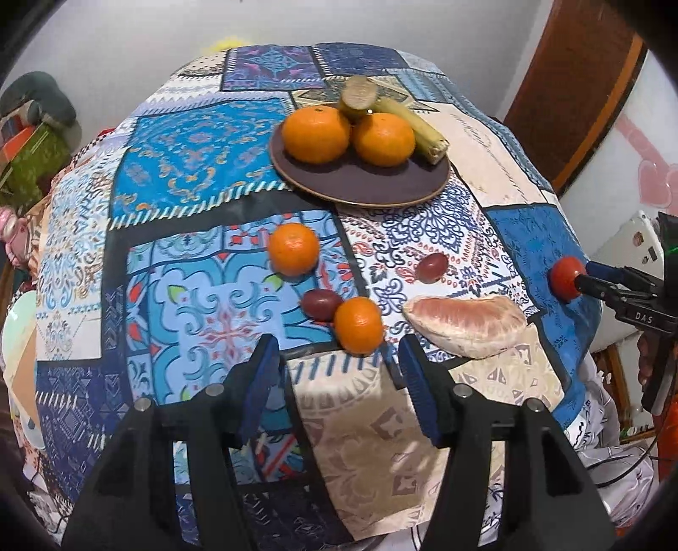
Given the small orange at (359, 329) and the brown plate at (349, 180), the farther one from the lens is the brown plate.
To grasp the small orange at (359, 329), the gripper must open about 2.8 cm.
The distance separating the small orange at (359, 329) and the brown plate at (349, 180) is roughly 15.6 cm.
